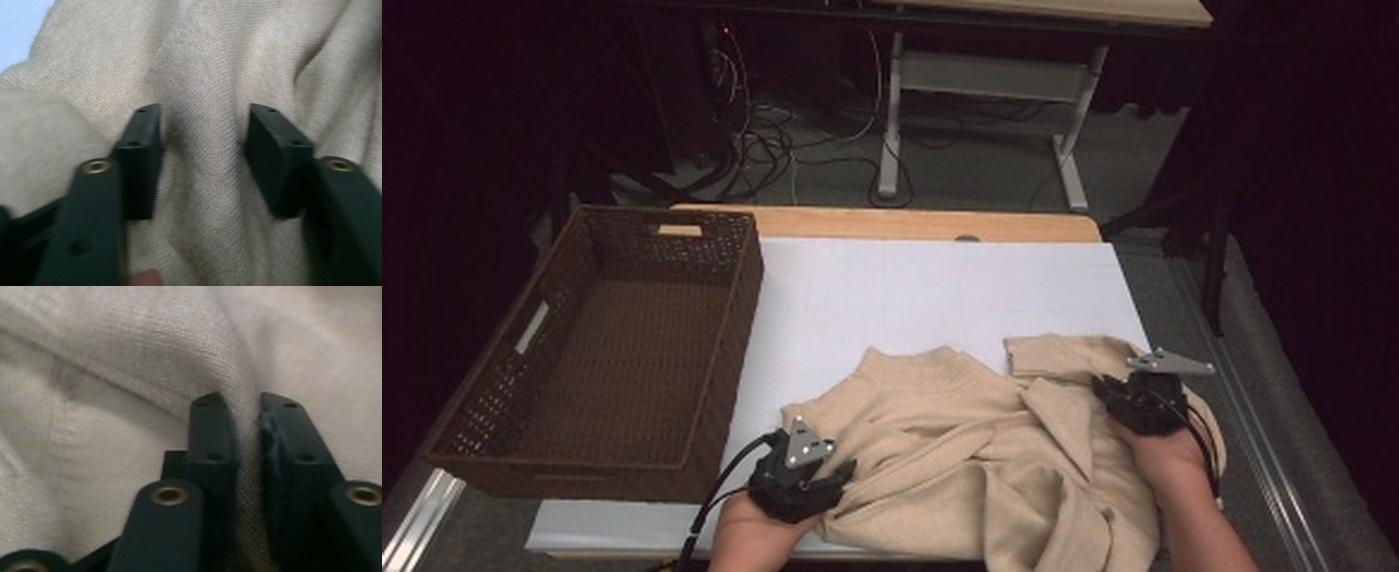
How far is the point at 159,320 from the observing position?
113 mm

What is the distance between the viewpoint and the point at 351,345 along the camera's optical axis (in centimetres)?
15.3

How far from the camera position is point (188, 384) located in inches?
4.64

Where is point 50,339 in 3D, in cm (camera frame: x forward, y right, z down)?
(14.2, -4.7, -3.0)

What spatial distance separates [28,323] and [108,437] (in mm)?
48

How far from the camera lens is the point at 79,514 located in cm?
11.9

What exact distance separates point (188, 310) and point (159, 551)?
72 mm

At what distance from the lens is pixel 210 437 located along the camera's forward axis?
8.7cm

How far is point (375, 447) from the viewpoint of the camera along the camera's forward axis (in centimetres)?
12.5

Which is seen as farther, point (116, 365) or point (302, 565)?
point (116, 365)

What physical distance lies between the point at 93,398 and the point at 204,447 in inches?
2.87

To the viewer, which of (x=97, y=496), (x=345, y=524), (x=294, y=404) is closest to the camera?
(x=345, y=524)

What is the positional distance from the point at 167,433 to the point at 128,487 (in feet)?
0.065

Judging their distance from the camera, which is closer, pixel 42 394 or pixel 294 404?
pixel 294 404

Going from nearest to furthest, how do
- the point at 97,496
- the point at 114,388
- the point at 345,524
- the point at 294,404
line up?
the point at 345,524 → the point at 294,404 → the point at 97,496 → the point at 114,388

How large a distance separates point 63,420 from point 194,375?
0.172 ft

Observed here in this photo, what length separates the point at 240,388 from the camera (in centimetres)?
10.4

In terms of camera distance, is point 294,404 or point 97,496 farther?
point 97,496

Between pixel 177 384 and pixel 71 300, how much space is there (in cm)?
4.7

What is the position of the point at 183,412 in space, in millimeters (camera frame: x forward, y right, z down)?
(125, -2, -5)

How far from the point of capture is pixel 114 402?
14.2cm

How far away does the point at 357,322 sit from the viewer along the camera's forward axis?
6.18 inches

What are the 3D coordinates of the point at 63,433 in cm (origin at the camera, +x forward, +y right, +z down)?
(13.8, -4.1, 0.1)
